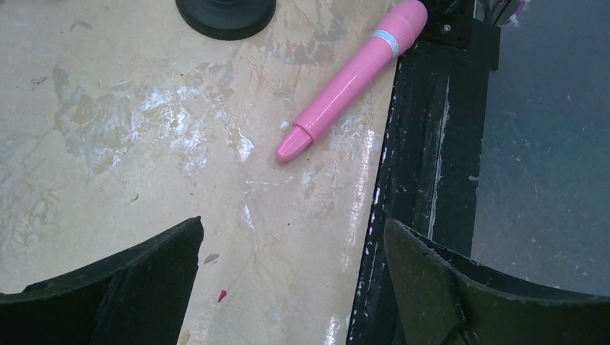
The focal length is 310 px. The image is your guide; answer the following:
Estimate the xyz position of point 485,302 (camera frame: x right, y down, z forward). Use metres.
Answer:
(0.037, 0.027, 0.064)

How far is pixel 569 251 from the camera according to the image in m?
0.338

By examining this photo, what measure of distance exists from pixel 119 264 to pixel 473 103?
1.261 feet

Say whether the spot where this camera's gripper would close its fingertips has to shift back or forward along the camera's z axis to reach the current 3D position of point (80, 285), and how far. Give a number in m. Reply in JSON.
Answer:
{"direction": "back", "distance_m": 0.076}

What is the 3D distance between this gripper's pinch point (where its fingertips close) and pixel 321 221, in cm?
16.4

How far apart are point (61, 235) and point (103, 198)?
0.045 meters

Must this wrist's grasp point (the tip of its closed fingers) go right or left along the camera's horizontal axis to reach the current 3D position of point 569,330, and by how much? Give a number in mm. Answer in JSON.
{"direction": "right", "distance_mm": 49}

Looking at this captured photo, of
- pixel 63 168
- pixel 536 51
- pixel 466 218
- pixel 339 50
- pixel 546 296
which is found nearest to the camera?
pixel 546 296

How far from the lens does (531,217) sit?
340 millimetres

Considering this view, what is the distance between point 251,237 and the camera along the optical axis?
11.61 inches

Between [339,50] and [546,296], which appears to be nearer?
[546,296]

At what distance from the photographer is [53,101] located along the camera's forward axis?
0.292m

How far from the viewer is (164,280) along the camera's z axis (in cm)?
10.6

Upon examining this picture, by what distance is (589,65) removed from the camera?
40.4 centimetres

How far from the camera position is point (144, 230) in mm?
281

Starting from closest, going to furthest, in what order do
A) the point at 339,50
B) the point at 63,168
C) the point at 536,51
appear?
the point at 63,168, the point at 339,50, the point at 536,51

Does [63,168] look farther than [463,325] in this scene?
Yes

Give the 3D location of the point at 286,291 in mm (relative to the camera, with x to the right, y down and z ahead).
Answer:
(-22, 109, 289)

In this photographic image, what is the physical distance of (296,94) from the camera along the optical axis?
0.336m

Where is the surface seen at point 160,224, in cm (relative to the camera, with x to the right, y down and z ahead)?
(-13.8, 4.6, 28.4)

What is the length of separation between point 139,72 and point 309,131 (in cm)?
18.5

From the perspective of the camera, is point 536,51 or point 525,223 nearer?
point 525,223

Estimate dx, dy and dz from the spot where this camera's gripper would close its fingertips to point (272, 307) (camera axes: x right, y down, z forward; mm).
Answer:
(-27, 98, 136)

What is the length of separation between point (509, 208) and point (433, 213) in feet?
0.303

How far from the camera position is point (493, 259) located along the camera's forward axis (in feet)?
1.057

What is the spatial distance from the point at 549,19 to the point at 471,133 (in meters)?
0.220

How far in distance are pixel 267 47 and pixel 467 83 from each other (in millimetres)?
240
